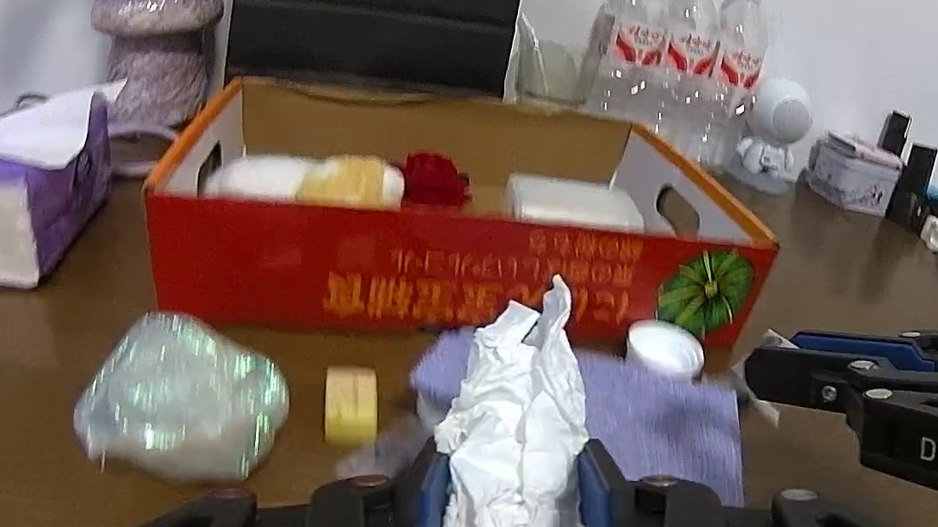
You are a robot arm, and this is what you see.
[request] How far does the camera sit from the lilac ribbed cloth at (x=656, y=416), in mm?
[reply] 274 mm
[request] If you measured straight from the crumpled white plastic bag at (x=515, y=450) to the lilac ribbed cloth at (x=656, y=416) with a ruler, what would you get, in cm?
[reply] 15.2 cm
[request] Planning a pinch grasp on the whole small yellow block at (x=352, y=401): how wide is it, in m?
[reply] 0.023 m
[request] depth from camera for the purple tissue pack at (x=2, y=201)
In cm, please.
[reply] 24.8 cm
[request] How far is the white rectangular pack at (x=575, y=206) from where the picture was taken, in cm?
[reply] 40.3 cm
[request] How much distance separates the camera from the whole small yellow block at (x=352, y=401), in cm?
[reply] 25.0 cm
